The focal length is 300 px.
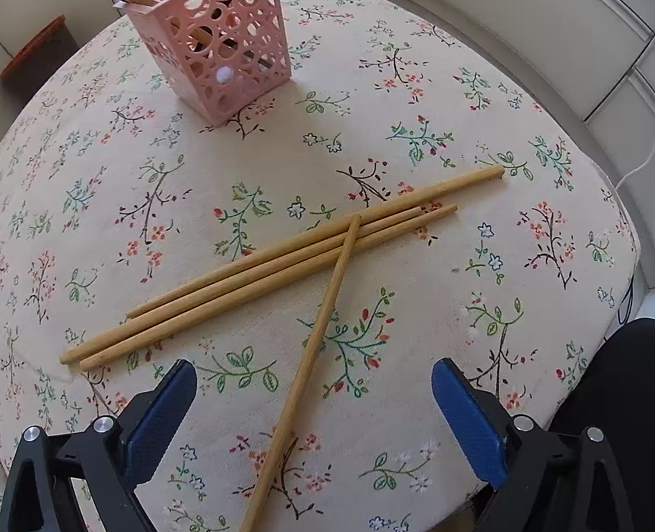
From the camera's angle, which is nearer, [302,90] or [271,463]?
[271,463]

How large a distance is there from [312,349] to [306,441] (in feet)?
0.152

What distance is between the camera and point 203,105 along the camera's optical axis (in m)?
0.150

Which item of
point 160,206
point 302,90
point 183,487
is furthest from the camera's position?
point 302,90

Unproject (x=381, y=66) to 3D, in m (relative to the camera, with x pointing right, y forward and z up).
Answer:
(0.043, 0.186, 0.153)

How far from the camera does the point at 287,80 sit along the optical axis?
7.18 inches

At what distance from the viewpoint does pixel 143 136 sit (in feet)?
0.573

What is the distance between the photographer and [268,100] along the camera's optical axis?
0.176 meters

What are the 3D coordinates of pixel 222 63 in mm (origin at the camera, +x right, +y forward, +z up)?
(-59, 132, 118)

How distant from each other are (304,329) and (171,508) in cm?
13.9

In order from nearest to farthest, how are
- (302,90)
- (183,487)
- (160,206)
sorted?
(183,487) → (160,206) → (302,90)

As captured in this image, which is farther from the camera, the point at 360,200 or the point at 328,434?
the point at 360,200

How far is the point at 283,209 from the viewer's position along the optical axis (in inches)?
6.08

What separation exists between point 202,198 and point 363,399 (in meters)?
0.139

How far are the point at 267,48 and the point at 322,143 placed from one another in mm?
74

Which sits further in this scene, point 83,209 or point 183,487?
point 83,209

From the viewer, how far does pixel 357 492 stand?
11.6cm

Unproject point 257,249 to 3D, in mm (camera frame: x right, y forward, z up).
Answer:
(-36, 149, 9)

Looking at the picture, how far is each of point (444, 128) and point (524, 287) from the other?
0.364 feet

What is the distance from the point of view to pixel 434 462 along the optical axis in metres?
0.119

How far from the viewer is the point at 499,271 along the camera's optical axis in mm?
144

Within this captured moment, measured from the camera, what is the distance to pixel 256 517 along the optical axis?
0.110 m
